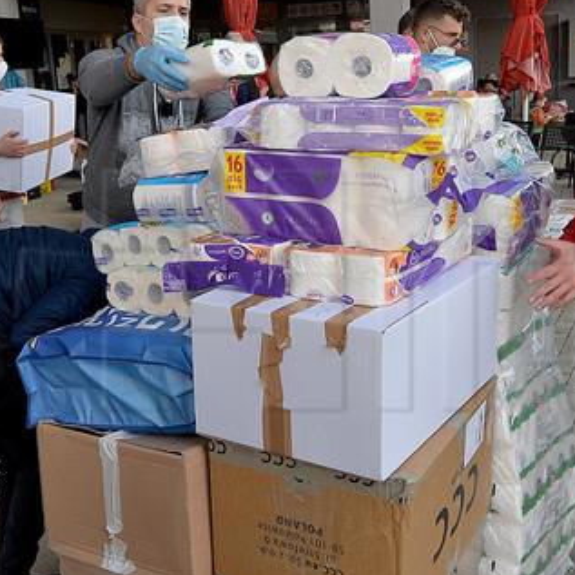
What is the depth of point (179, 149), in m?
2.182
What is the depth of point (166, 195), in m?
2.133
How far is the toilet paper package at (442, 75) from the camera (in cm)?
238.7
